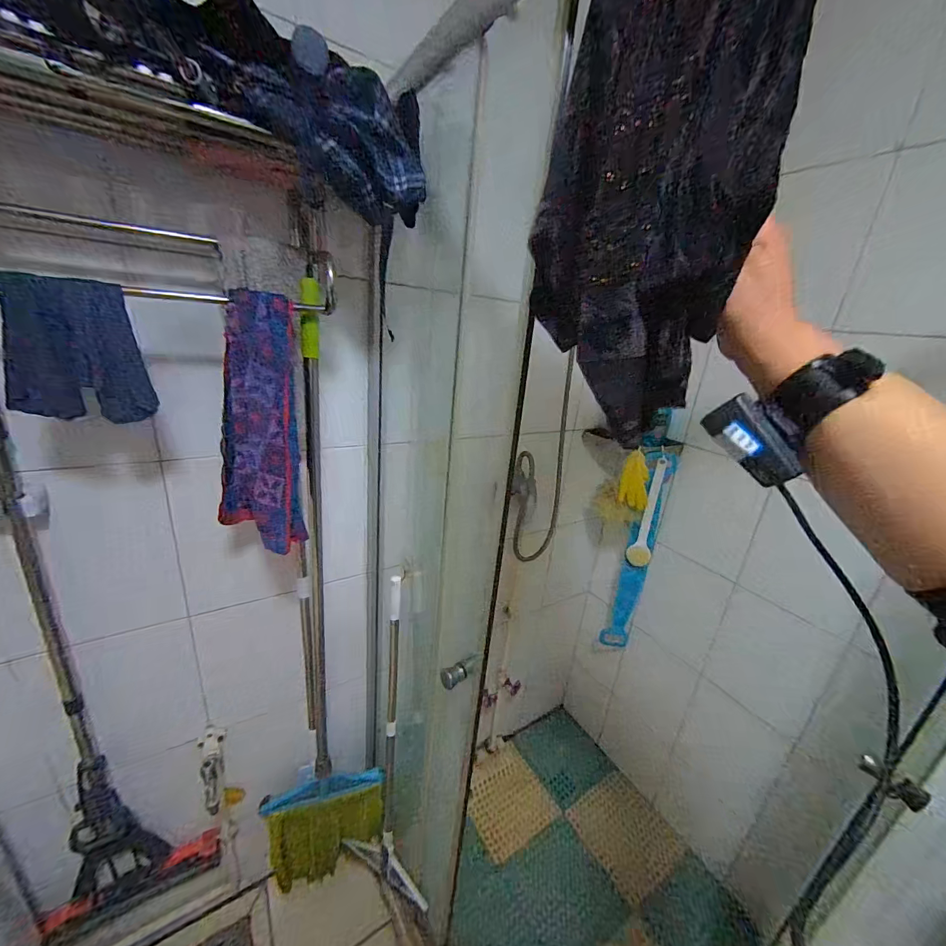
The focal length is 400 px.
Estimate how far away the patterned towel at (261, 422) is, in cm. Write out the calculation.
Edge pixels: (250, 290), (265, 549)
Actual size ≈ 38.9 cm
Apparent size = √((265 - 250)² + (549 - 290)²) = 259 px
Depth = focal length × actual size / apparent size = 400 × 38.9 / 259 = 60.1 cm
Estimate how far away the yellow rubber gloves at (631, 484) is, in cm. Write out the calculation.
Edge pixels: (637, 449), (631, 510)
Actual size ≈ 17.6 cm
Apparent size = √((637 - 631)² + (510 - 449)²) = 61 px
Depth = focal length × actual size / apparent size = 400 × 17.6 / 61 = 115.4 cm
